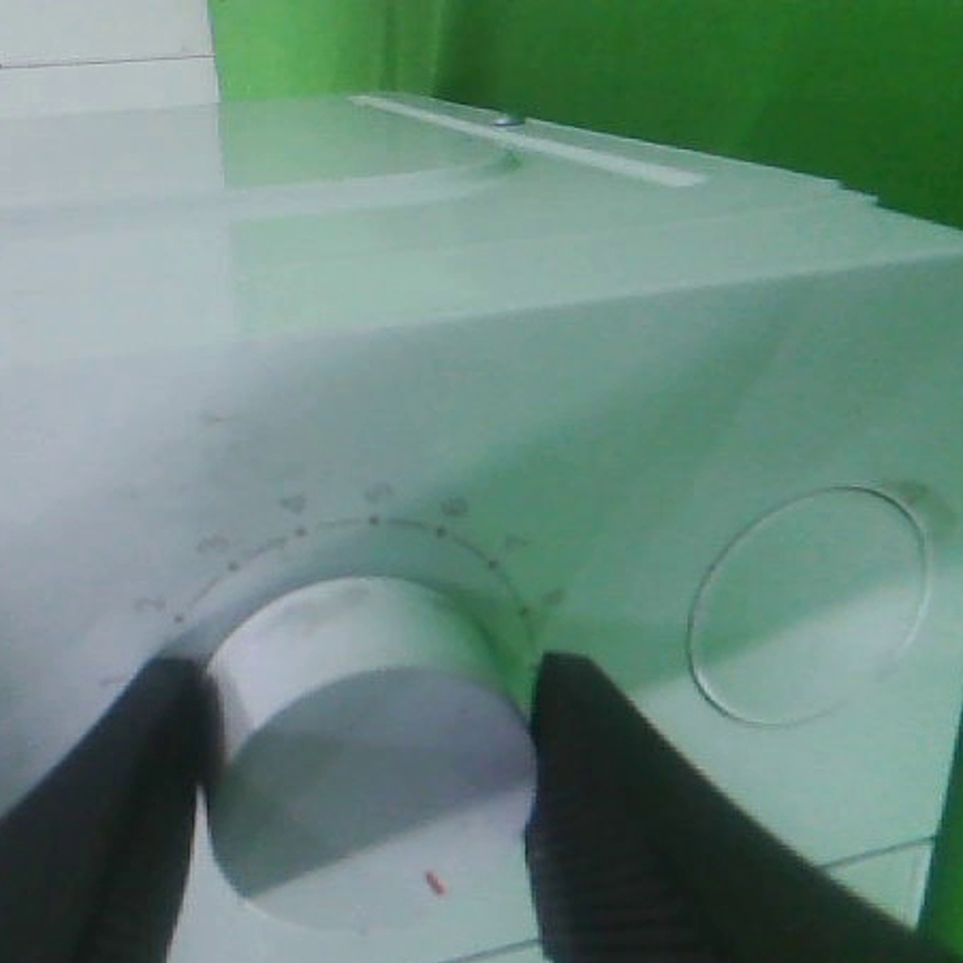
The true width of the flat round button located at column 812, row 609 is 3.3 centimetres.
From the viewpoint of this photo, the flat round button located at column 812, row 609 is 13.2 centimetres away.
